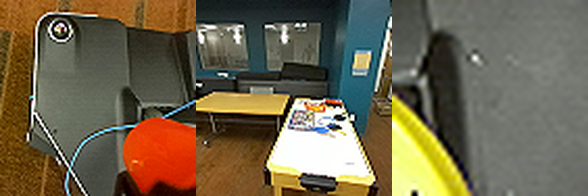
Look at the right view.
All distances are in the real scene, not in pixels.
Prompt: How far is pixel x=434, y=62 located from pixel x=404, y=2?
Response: 3.5 inches

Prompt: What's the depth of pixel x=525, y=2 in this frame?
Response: 17.8 inches

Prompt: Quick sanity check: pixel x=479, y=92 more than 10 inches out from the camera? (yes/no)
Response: yes

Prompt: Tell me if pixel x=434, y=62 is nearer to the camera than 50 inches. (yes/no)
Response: yes

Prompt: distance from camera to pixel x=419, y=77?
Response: 18.9 inches

